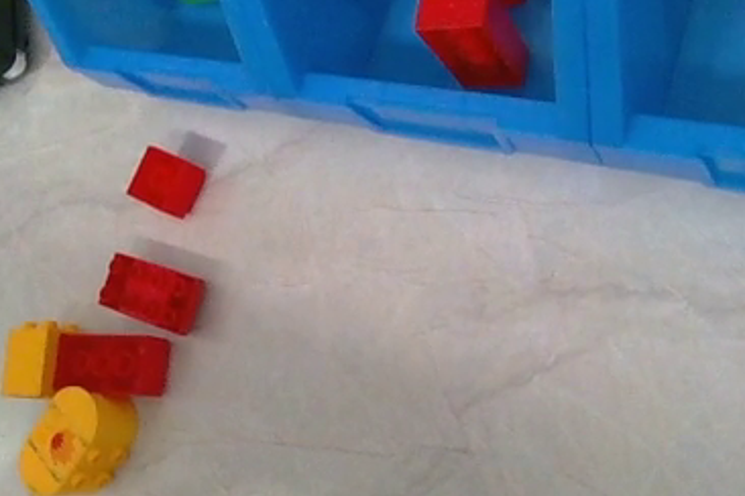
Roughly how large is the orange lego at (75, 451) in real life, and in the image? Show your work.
Real size ≈ 5.6 cm
Opposite edges: (54, 494), (102, 397)
Apparent size = √((102 − 54)² + (494 − 397)²) = 108 px
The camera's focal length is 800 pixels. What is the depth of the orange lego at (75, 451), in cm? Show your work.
Depth = focal length × real size / apparent size = 800 × 5.6 / 108 = 41.5 cm
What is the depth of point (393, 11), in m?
0.42
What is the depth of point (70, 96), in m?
0.53
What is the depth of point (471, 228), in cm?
38.2
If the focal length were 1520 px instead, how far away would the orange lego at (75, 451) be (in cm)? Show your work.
Depth = focal length × real size / apparent size = 1520 × 5.6 / 108 = 78.8 cm
